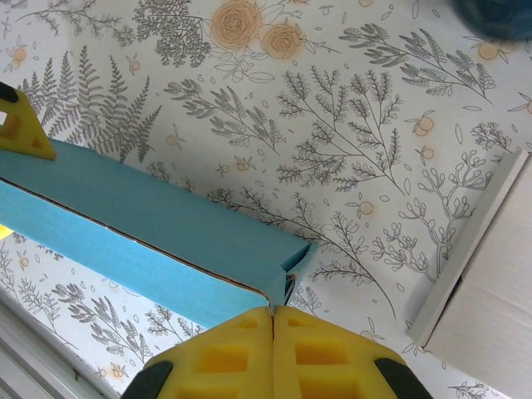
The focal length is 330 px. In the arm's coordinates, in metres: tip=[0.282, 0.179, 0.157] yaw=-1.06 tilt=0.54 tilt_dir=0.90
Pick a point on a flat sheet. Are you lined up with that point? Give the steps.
Flat sheet: pixel (490, 274)
Spot straight below the gripper: (314, 259)
Error right in the picture ≈ 0.101 m
Error up in the picture ≈ -0.003 m
Picture right, in the arm's axes = (cos(yaw), sin(yaw)) = (cos(-1.06), sin(-1.06)) = (0.489, -0.872)
Picture up, in the arm's axes = (-sin(yaw), cos(yaw)) = (0.872, 0.489)
Move = error right × picture right + error up × picture up = 0.101 × (0.489, -0.872) + (-0.003) × (0.872, 0.489) = (0.047, -0.090) m
New position = tip + move = (0.282, 0.179) + (0.047, -0.090) = (0.329, 0.089) m
Length of the move = √(0.047² + (-0.090)²) = 0.102 m
Lined up (within 0.02 m)? 0.102 ≥ 0.02, so no
